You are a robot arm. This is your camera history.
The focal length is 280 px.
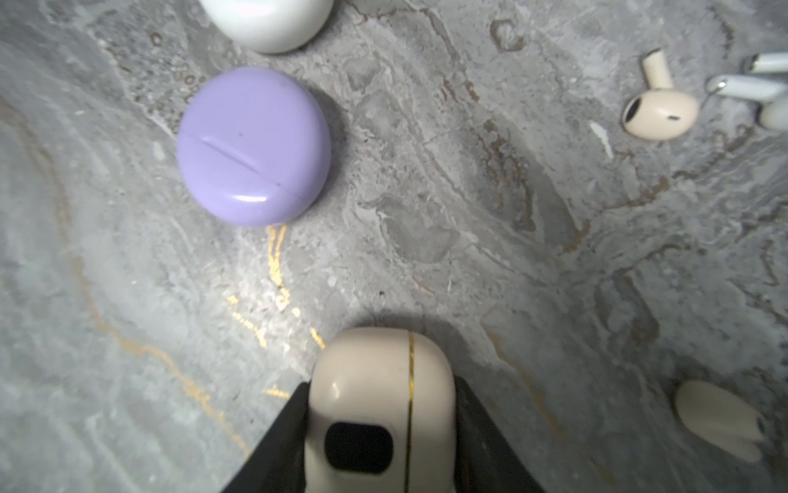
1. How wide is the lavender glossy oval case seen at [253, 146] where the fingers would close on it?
1.9in.
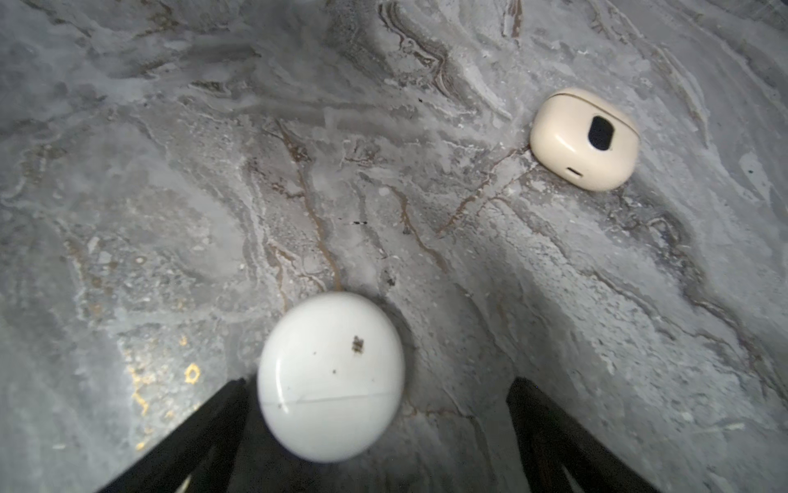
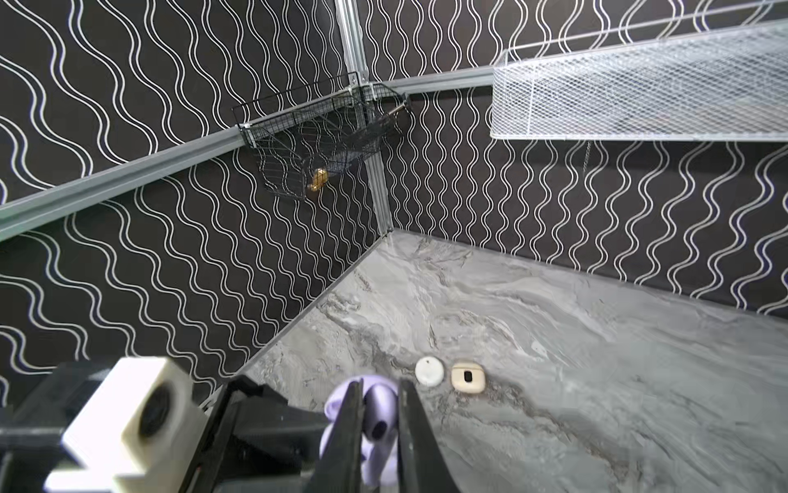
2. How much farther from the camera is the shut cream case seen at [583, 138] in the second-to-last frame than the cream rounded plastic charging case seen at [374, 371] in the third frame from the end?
2.3in.
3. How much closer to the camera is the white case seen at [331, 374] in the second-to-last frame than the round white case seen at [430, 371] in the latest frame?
15.2in.
